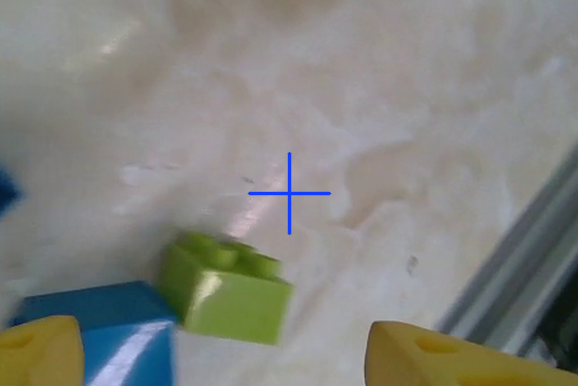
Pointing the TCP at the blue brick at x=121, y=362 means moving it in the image down.
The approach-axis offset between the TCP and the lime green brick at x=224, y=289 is 45 mm.
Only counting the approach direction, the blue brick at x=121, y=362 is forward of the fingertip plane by 27 mm.
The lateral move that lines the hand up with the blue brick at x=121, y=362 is 27 mm to the left.
